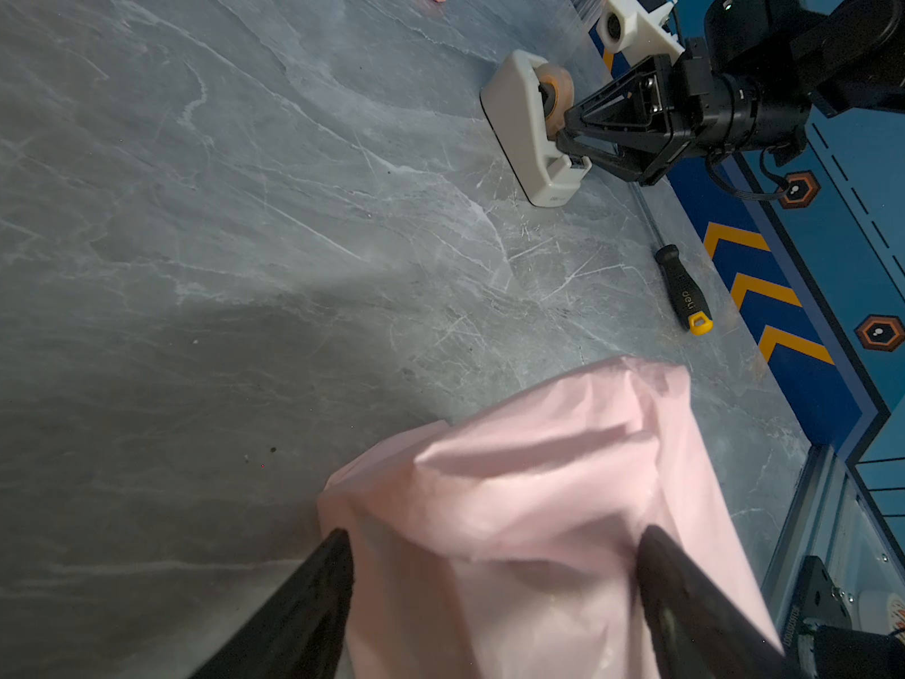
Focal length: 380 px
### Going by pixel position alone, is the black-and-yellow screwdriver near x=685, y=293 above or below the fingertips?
above

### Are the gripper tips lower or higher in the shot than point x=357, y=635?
higher

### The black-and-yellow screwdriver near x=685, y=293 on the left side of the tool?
no

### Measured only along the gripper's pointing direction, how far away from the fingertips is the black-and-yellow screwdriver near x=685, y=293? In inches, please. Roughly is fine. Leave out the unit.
12

